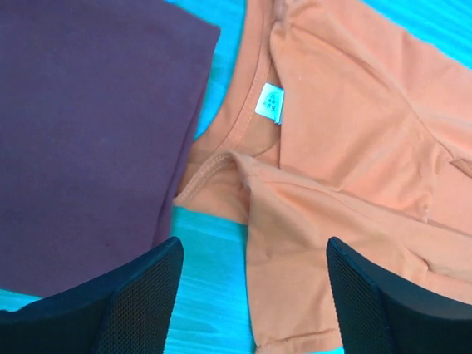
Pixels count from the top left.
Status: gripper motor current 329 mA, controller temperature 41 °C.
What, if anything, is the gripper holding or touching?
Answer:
Nothing is held between the fingers.
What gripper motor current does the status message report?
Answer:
329 mA
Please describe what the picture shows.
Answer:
The picture shows a dark folded fabric and a peach-coloured garment with a small label lying on a bright blue surface, with two dark gripper fingers visible at the bottom.
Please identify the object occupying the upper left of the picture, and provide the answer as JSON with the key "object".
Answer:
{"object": "dark purple folded cloth"}
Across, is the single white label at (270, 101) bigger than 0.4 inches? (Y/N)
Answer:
Y
